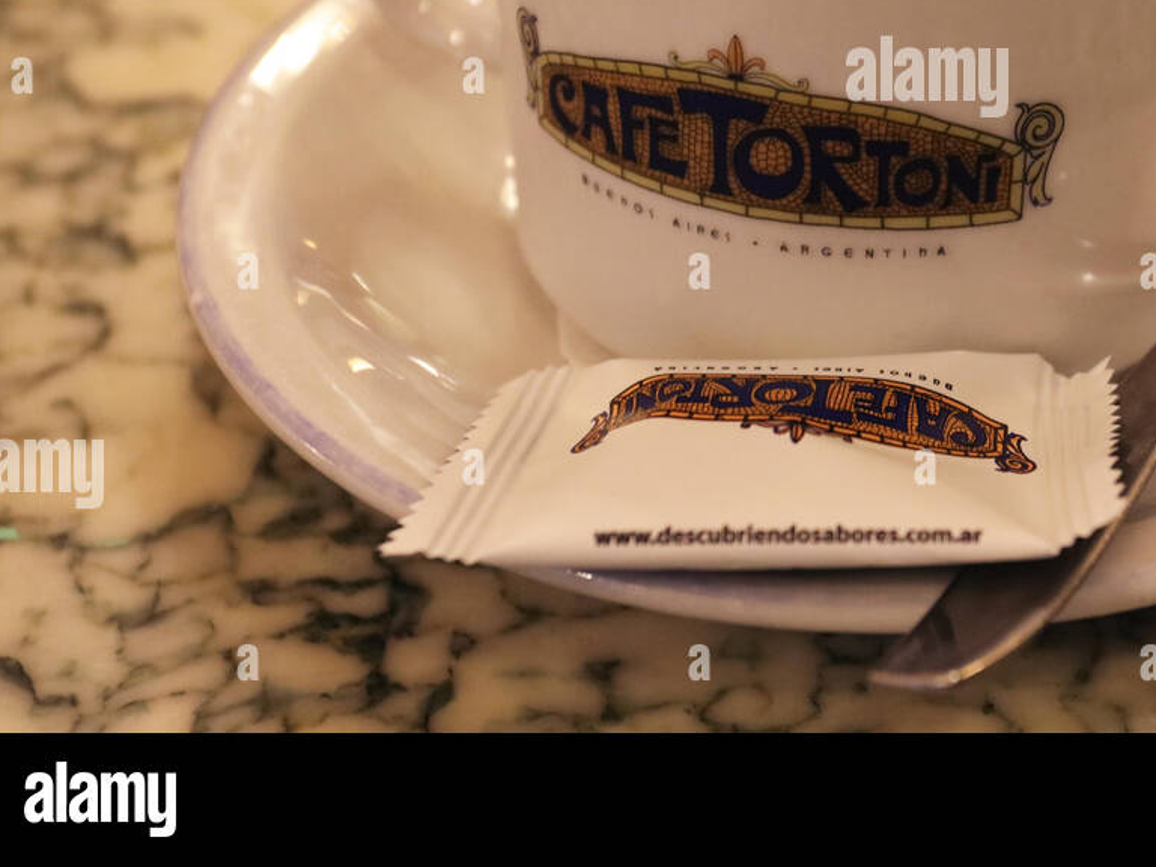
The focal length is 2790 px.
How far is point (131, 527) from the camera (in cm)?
28.6
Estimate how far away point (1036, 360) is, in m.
0.279
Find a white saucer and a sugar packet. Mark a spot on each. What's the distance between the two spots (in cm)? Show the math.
White saucer: pixel (474, 313), depth ≈ 30.4 cm
Sugar packet: pixel (777, 464), depth ≈ 26.0 cm
Difference across the image ≈ 3.7 cm
Depth difference = 30.4 − 26.0 = 4.4 cm
Distance = √(difference across the image² + depth difference²) = √(3.7² + 4.4²) = 5.7 cm
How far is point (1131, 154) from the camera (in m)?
0.280
